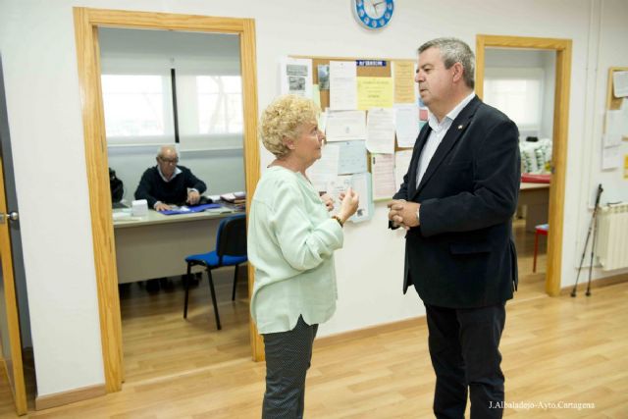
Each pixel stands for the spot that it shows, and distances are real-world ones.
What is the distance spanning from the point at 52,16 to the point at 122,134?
3689 mm

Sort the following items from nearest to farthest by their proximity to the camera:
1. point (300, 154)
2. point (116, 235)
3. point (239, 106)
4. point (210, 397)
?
point (300, 154) → point (210, 397) → point (116, 235) → point (239, 106)

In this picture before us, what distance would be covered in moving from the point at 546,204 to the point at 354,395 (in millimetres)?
4119

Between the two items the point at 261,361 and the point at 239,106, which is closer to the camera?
the point at 261,361

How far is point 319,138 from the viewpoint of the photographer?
178 centimetres

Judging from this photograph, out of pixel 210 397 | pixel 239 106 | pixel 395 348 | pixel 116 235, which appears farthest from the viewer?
pixel 239 106

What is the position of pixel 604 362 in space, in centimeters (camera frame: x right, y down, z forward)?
(171, 90, 307)

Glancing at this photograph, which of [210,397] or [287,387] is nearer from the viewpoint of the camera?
[287,387]

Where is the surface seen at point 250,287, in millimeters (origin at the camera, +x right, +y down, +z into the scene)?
(-394, 483, 3244)

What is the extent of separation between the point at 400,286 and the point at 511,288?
183 centimetres

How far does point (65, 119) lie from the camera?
2.64m

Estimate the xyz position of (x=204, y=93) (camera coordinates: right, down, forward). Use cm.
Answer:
(-135, -142, 641)

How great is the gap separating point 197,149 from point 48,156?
388 cm

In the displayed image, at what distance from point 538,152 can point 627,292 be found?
8.36 feet

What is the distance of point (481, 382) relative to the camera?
188 cm

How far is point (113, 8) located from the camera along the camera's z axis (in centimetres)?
265

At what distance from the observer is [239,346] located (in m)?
3.51

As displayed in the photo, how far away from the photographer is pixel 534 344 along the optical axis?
3.38 meters

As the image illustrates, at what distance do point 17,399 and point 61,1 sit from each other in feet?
6.58

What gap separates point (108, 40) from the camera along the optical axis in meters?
5.83

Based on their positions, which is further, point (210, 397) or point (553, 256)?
point (553, 256)

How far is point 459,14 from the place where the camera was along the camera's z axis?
11.7 feet

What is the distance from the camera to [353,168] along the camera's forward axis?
336 centimetres
